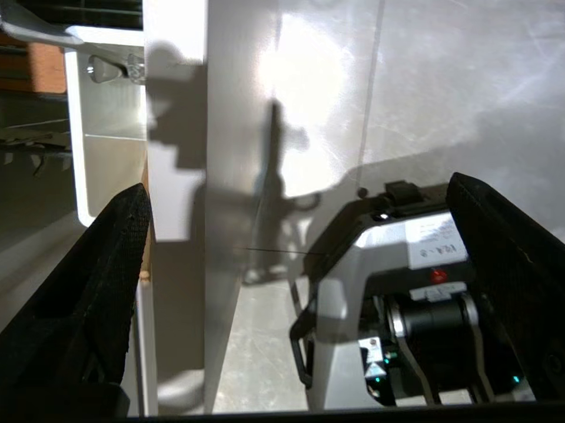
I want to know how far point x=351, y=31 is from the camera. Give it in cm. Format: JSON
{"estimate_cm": 82.6}

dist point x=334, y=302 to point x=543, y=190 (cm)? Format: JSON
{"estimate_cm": 61.1}

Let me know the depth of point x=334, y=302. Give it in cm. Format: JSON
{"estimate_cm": 74.8}

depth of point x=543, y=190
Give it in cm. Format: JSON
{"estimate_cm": 94.4}

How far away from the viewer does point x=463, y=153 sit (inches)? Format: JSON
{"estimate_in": 36.0}

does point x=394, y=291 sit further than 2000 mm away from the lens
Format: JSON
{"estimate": false}

